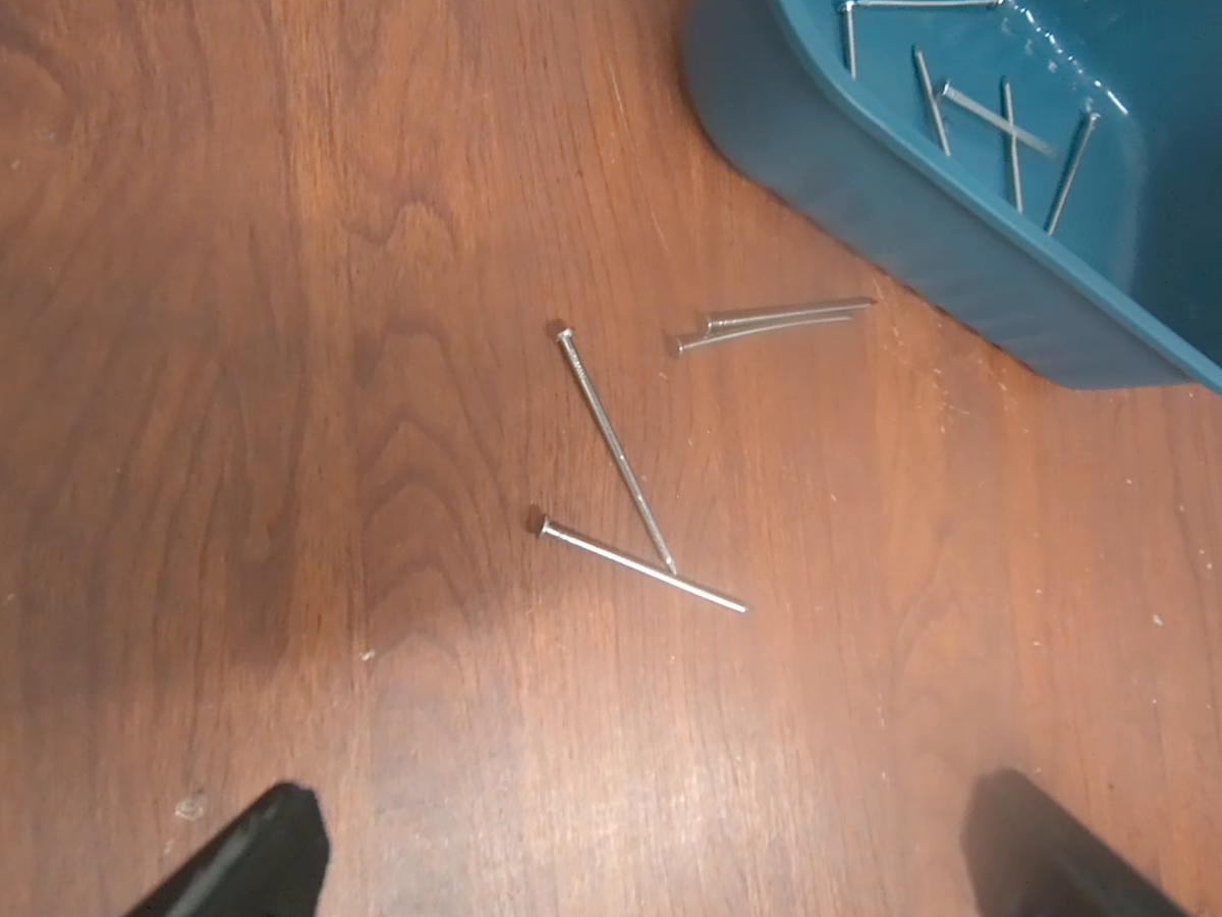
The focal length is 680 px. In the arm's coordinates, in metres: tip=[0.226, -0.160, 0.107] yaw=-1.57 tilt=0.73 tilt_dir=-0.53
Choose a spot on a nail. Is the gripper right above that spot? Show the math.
Nail: at (562, 334)
Where the gripper would land: (504, 654)
Offset right in the image ≈ 0.013 m
Offset up in the image ≈ 0.083 m
Image right, in the arm's axes = (cos(yaw), sin(yaw)) = (cos(-1.57), sin(-1.57)) = (0.001, -1.000)
Image up, in the arm's axes = (-sin(yaw), cos(yaw)) = (1.000, 0.001)
Move = offset right × image right + offset up × image up = 0.013 × (0.001, -1.000) + 0.083 × (1.000, 0.001) = (0.083, -0.013) m
New position = tip + move = (0.226, -0.160) + (0.083, -0.013) = (0.309, -0.173) m
Distance to move = √(0.083² + (-0.013)²) = 0.084 m
Lined up (within 0.02 m)? 0.084 ≥ 0.02, so no
